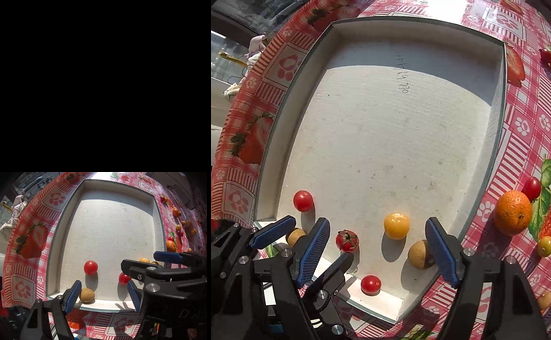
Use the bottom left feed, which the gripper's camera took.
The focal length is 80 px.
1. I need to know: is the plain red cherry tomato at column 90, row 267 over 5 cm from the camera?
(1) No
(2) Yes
2
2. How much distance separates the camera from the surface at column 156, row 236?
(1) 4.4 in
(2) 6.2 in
2
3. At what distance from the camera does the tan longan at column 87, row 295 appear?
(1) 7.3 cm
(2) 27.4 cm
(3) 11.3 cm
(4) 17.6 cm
3
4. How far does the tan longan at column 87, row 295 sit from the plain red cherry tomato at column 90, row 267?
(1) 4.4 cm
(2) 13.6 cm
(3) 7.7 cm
1
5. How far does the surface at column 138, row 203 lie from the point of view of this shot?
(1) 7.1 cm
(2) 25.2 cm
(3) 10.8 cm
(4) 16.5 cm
4
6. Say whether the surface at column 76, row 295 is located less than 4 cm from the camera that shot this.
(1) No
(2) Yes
1
